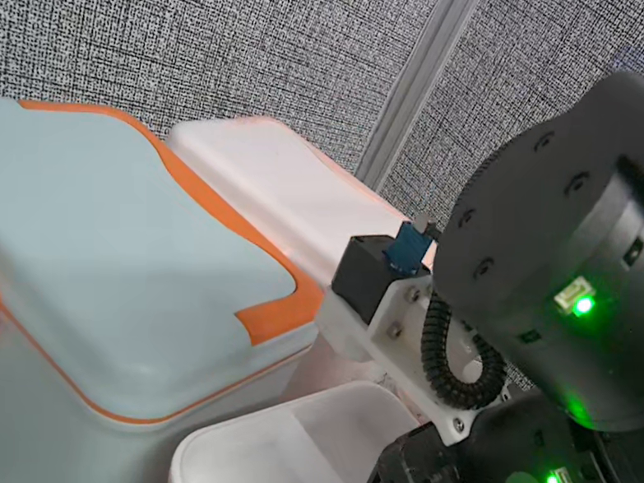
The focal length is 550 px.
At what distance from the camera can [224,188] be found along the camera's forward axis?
0.41 metres

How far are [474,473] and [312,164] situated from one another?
1.169 ft

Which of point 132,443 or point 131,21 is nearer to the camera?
point 132,443

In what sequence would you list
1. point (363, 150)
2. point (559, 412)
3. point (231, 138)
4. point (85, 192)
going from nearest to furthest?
1. point (559, 412)
2. point (85, 192)
3. point (231, 138)
4. point (363, 150)

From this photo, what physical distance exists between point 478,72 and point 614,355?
2.495 feet

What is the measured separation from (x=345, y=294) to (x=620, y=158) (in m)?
0.14

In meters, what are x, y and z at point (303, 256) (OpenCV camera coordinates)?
(-0.010, 0.012, 0.399)

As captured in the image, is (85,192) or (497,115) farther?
(497,115)

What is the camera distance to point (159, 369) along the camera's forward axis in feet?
0.81

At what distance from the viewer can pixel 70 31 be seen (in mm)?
609

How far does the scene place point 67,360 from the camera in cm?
24.9

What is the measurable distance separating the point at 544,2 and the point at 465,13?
0.12 meters

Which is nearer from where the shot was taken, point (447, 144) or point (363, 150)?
point (447, 144)

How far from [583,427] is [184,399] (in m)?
0.18

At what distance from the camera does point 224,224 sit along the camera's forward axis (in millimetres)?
358

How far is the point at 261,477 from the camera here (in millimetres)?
258

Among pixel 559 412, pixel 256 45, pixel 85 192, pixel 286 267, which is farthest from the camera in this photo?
pixel 256 45

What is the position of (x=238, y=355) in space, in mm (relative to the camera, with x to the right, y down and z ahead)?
(-41, 56, 284)

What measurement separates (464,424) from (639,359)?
0.266ft

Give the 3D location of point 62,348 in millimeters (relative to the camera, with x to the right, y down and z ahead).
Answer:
(-110, 45, 251)

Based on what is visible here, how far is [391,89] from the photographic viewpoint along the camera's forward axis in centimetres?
90.6

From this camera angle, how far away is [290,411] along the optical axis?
0.28m

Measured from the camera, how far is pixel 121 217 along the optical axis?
0.32 meters
